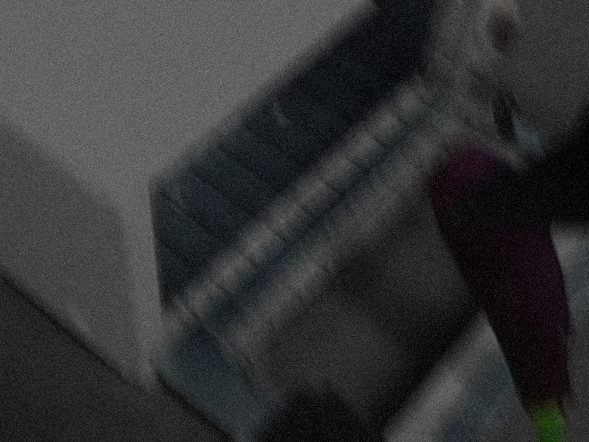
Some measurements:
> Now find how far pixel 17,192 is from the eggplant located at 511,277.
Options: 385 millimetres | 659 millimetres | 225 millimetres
225 millimetres
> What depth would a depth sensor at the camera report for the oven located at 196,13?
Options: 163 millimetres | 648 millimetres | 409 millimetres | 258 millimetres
409 millimetres
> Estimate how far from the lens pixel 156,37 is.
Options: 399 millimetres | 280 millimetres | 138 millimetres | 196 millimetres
399 millimetres
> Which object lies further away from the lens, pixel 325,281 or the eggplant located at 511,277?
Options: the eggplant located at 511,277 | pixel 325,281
pixel 325,281
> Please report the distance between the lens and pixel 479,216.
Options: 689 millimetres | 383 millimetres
383 millimetres
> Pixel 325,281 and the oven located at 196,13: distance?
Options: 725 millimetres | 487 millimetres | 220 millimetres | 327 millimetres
220 millimetres
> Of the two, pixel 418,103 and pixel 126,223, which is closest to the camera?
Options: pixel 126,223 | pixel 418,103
pixel 126,223
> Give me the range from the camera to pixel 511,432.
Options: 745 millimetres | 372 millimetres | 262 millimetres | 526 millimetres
526 millimetres
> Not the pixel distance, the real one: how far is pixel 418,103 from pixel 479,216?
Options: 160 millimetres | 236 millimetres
236 millimetres
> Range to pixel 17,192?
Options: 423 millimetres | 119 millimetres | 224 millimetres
423 millimetres
